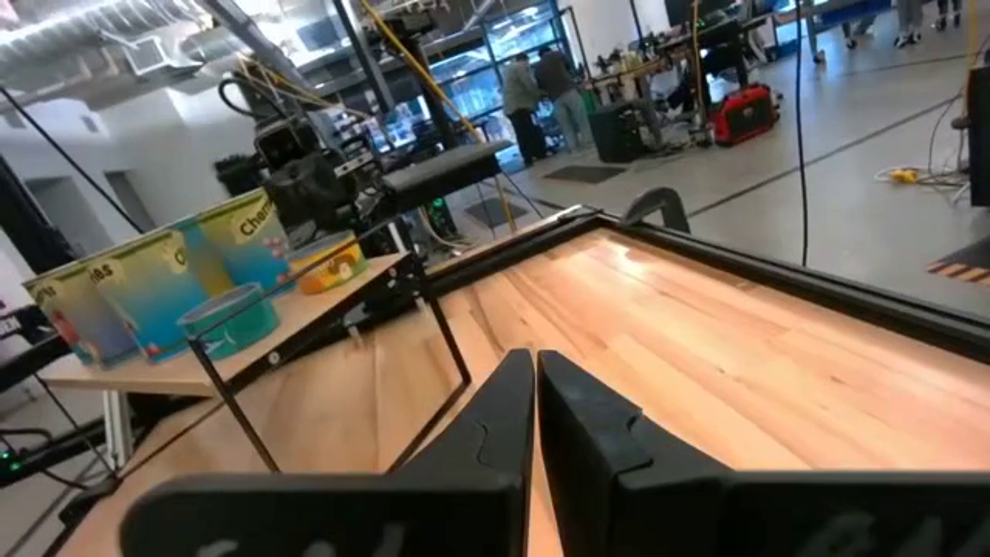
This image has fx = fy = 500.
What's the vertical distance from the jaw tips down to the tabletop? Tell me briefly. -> To bring its tips level with the tabletop, the hand must descend 19.1 cm.
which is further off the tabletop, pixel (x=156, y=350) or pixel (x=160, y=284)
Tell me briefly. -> The one that's higher is pixel (x=160, y=284).
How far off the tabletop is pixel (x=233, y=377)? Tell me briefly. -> Measured up from the tabletop, pixel (x=233, y=377) is at 14.6 cm.
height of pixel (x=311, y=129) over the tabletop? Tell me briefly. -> Measured up from the tabletop, pixel (x=311, y=129) is at 28.3 cm.
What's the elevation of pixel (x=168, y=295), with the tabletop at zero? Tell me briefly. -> Pixel (x=168, y=295) is 19.4 cm above the tabletop.
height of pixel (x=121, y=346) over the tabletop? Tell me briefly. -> Relative to the tabletop, the height of pixel (x=121, y=346) is 16.2 cm.
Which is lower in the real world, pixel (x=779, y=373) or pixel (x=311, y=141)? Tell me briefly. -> Of pixel (x=779, y=373) and pixel (x=311, y=141), pixel (x=779, y=373) is lower.
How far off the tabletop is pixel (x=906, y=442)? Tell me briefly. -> Pixel (x=906, y=442) is 0.0 cm above the tabletop.
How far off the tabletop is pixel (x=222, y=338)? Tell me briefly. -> Pixel (x=222, y=338) is 16.1 cm above the tabletop.
